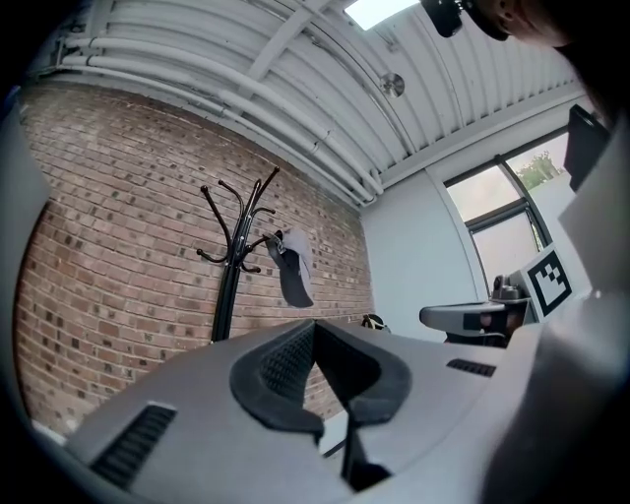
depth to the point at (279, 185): 45 inches
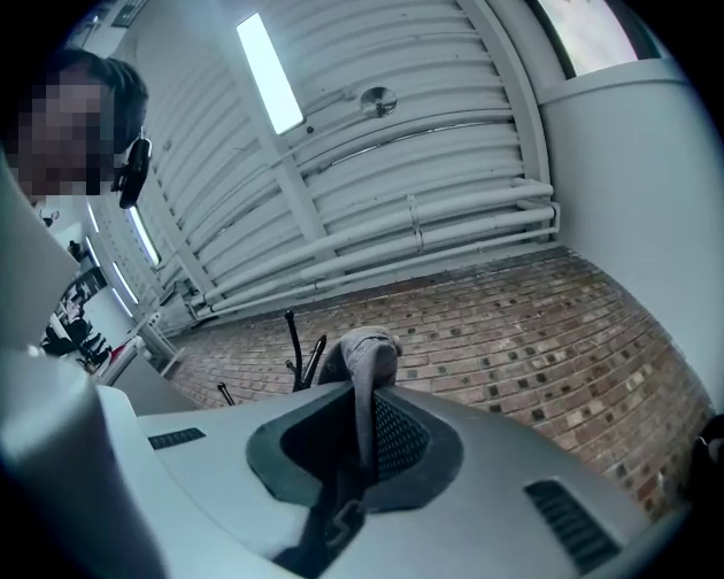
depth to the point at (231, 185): 52 inches
